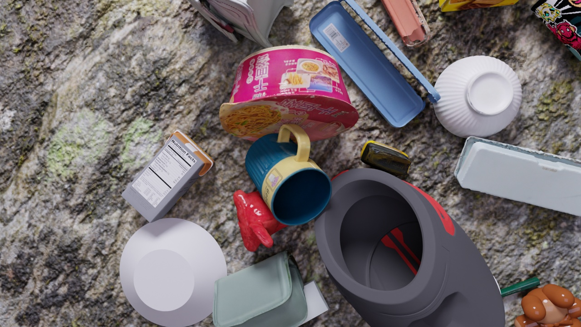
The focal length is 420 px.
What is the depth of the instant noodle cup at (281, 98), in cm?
55.1
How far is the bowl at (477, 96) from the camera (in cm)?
57.0
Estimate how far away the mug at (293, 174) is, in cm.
53.9
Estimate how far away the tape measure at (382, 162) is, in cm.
58.6
